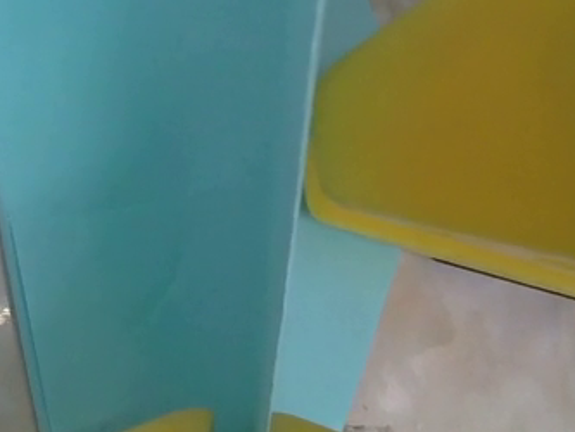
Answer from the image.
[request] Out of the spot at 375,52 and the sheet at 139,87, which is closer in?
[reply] the spot at 375,52
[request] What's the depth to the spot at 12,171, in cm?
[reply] approximately 9.5 cm
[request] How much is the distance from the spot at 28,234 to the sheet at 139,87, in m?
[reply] approximately 0.032 m
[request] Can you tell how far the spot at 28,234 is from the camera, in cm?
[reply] approximately 9.4 cm
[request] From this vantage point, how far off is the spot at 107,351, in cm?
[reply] approximately 9.7 cm
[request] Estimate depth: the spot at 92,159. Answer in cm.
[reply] approximately 10.3 cm
